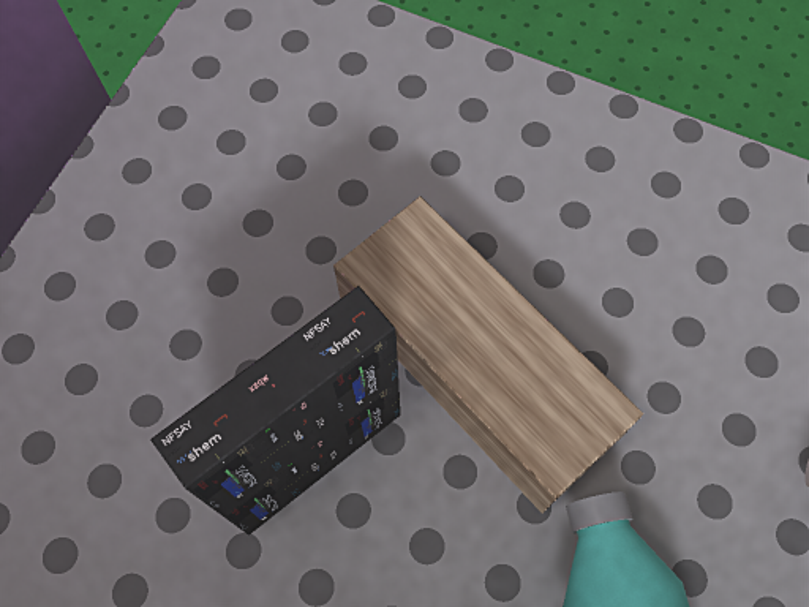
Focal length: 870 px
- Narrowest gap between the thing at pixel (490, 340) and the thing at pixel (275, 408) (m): 0.019
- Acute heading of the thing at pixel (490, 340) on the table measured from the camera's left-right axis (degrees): 48
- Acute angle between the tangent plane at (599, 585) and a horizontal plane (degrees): 42
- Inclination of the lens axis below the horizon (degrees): 68
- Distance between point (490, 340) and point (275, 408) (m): 0.143
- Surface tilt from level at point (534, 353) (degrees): 0
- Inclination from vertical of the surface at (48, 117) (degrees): 0
